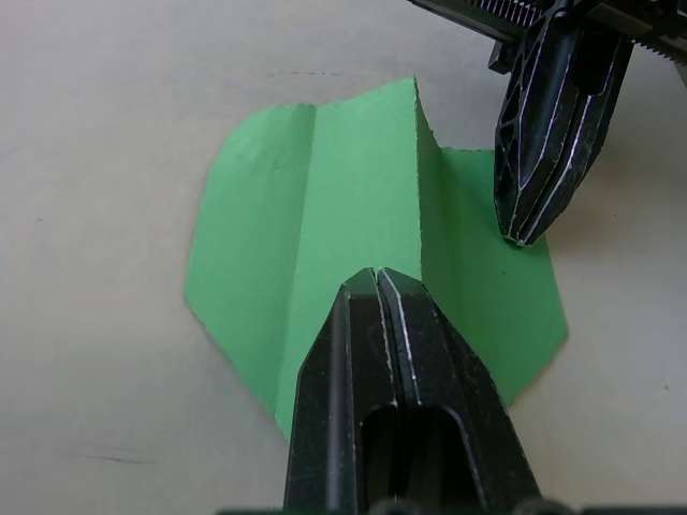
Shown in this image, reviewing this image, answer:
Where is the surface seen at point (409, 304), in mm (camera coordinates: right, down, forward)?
(11, 8, 71)

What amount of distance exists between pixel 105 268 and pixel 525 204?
13.0cm

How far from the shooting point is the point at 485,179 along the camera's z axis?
15.1 cm

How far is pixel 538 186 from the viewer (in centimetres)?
13.2

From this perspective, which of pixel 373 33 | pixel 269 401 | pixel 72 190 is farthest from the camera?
pixel 373 33

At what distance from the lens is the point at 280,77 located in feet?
0.580

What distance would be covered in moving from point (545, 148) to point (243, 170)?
100mm

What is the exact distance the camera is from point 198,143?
6.06 inches

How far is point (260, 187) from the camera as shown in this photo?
145 millimetres

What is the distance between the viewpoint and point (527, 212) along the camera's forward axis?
13.5 centimetres

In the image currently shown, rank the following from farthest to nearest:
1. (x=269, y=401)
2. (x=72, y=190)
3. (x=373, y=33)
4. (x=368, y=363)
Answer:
(x=373, y=33)
(x=72, y=190)
(x=269, y=401)
(x=368, y=363)

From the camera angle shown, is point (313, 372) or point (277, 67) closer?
point (313, 372)

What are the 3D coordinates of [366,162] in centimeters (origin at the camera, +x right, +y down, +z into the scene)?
(0.7, -2.9, 13.1)

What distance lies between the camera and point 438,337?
66 mm

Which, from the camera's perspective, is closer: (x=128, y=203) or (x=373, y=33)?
(x=128, y=203)

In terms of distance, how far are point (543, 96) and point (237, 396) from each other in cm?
12.8

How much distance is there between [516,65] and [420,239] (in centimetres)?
8.3

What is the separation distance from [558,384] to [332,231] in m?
0.076

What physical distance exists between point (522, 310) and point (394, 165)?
0.191 feet

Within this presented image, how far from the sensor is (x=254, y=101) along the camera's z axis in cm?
16.8

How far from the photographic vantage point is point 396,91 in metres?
0.140

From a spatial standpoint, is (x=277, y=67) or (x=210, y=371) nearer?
(x=210, y=371)

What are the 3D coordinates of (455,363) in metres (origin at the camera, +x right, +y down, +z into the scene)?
(0.017, 0.016, 0.064)
